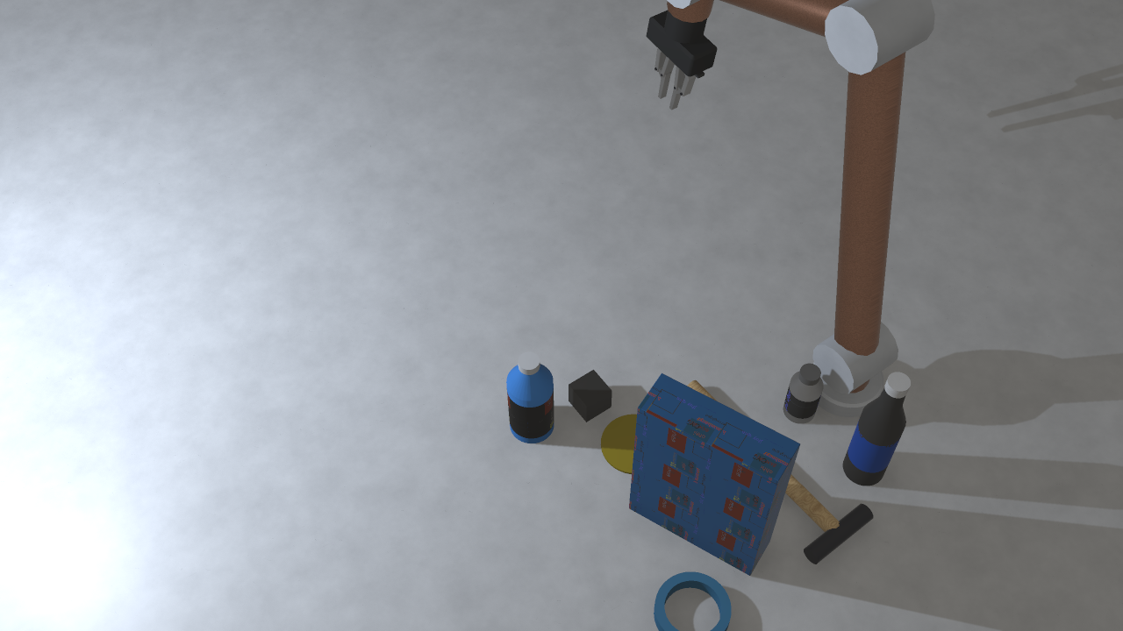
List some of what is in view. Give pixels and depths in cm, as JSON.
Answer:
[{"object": "bottle", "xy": [804, 394], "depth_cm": 171.1}]

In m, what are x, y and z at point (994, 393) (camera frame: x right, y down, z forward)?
(0.657, 0.118, 1.800)

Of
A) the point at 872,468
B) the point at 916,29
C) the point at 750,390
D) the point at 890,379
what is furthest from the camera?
the point at 750,390

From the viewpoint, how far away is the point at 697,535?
5.348 ft

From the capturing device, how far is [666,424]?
4.784ft

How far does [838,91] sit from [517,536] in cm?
106.2

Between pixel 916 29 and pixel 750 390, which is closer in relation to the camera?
pixel 916 29

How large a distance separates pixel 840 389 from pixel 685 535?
0.316m

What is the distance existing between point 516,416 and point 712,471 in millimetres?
344

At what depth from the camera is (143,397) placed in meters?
1.805

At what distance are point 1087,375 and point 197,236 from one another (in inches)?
56.93

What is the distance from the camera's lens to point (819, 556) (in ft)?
5.316

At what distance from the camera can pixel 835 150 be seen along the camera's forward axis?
210.1 centimetres

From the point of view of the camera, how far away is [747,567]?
161.4 cm

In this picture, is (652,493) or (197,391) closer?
(652,493)

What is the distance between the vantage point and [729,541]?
5.207 ft

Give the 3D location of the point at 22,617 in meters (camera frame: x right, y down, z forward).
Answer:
(-0.727, 0.408, 1.599)

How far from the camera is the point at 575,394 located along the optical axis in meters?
1.753
